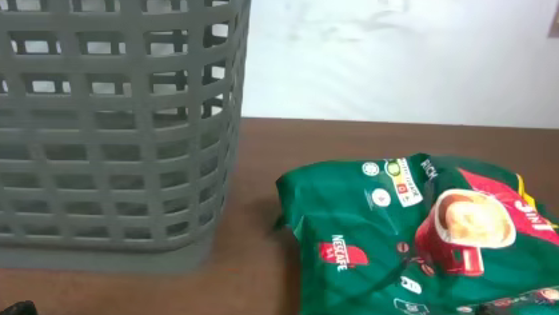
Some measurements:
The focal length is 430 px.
(1) Looking at this photo, what's the depth of the spot at column 487, row 272 (m)?
Solution: 0.251 m
(2) distance camera the spot at column 299, row 136
Answer in m.
Solution: 0.578 m
(3) Order the spot at column 532, row 104 and the spot at column 198, row 88 by distance to the camera: which is closest?
Solution: the spot at column 198, row 88
(4) Is the distance from the camera to the spot at column 136, row 123 greater than the distance to the spot at column 294, row 244?
Solution: nope
(5) Along the viewing direction, how far away is the spot at column 544, row 246 (m)?
Solution: 0.261 m
(6) distance the spot at column 294, row 244 and the spot at column 198, row 88
Answer in m.
Solution: 0.185 m
